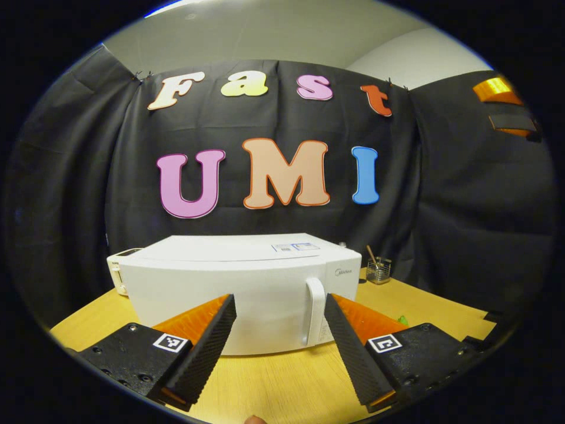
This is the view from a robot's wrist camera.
Query: Which has the larger distance to the camera, the point at <275, 145> or the point at <266, 292>? Use a full sentence.
Result: When the point at <275, 145> and the point at <266, 292> are compared by camera distance, the farther is the point at <275, 145>.
Query: distance the point at <150, 169> and the point at <355, 240>
Give it in mm. Use a full sentence.
Result: The real-world distance between the point at <150, 169> and the point at <355, 240> is approximately 959 millimeters.
Query: distance the point at <182, 287> and the point at <275, 145>
Give it in mm. Use a full sentence.
Result: The estimated distance from the point at <275, 145> to the point at <182, 287> is 626 millimeters.
Query: Give the depth of the point at <182, 287> relative to the camera. Give it in mm. Use a full sentence.
Result: The point at <182, 287> appears at a camera distance of 210 millimeters.
Query: Is the point at <245, 105> less than 1000 millimeters out from the lens? Answer yes or no.
Result: yes
